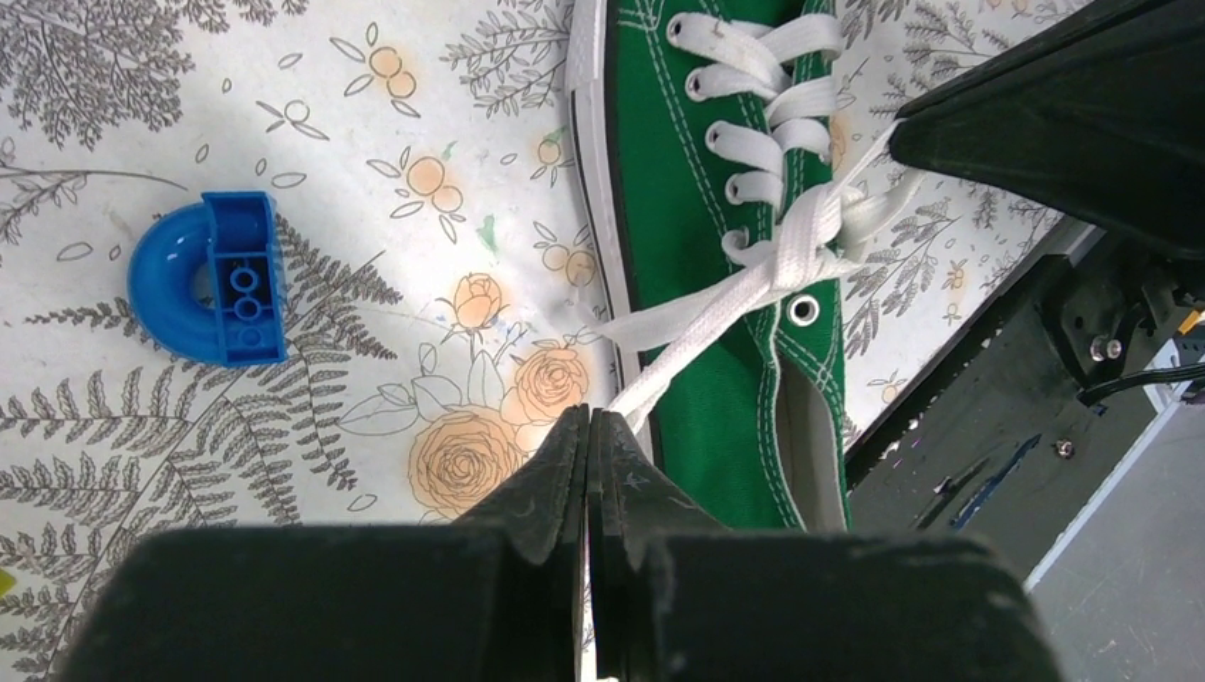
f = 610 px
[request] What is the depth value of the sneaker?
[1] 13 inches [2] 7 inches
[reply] [2] 7 inches
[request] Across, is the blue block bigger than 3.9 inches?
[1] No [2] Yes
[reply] [1] No
